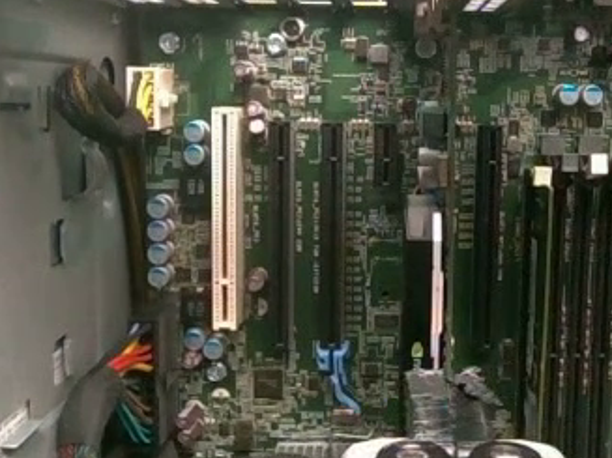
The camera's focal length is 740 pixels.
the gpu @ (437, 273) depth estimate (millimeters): 223
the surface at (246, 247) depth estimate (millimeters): 303
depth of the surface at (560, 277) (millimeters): 288
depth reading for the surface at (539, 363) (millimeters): 294
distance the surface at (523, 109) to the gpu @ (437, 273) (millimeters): 97
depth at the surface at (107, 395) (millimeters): 257
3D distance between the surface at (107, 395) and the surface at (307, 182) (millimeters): 105
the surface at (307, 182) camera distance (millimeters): 296
